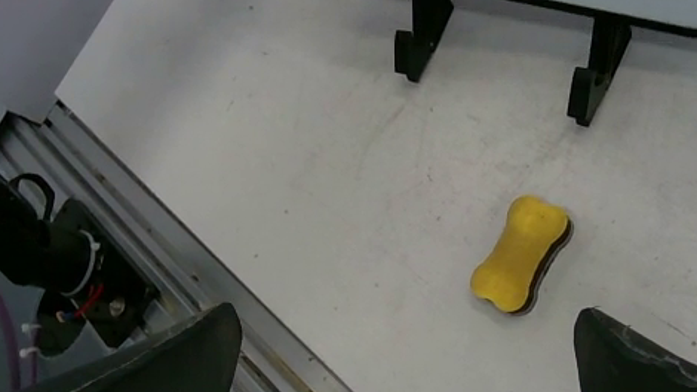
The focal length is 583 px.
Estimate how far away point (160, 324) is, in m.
0.527
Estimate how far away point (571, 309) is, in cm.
35.5
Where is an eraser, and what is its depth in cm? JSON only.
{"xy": [522, 256], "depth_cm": 35.9}
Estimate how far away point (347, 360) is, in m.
0.418
